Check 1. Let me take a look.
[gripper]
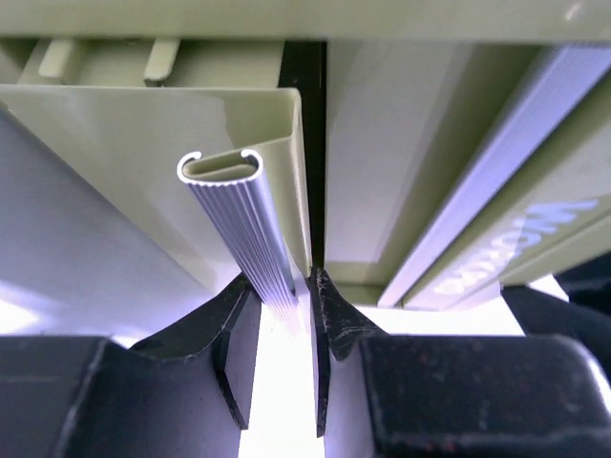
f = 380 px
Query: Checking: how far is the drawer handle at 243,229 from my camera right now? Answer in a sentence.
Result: Measured from the camera, the drawer handle at 243,229 is 81 millimeters away.
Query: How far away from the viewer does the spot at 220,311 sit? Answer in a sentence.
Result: The distance between the lens and the spot at 220,311 is 96 millimeters.
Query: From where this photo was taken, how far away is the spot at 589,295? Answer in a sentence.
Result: The camera is separated from the spot at 589,295 by 254 millimeters.
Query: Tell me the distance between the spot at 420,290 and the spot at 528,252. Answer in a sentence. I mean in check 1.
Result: The distance separating the spot at 420,290 and the spot at 528,252 is roughly 87 millimeters.
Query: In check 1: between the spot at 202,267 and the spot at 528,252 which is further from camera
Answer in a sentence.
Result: Comparing the spot at 202,267 with the spot at 528,252, the object at greater depth is the spot at 202,267.
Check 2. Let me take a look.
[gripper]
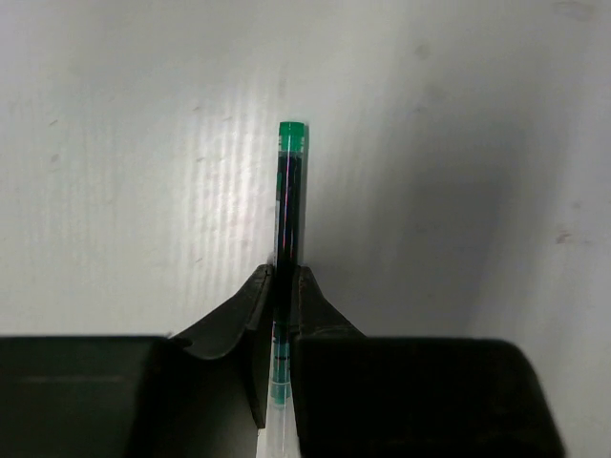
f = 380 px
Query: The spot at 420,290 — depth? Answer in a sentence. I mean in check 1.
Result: The distance between the lens and the spot at 420,290 is 240 millimeters.
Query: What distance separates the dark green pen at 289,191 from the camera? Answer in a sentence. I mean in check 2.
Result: Along the camera's viewing axis, the dark green pen at 289,191 is 143 millimeters out.
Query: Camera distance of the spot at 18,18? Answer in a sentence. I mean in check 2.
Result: The spot at 18,18 lies at roughly 140 millimeters from the camera.
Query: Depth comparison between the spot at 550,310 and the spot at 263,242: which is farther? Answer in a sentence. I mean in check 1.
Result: Measured from the camera, the farther of the spot at 550,310 and the spot at 263,242 is the spot at 550,310.
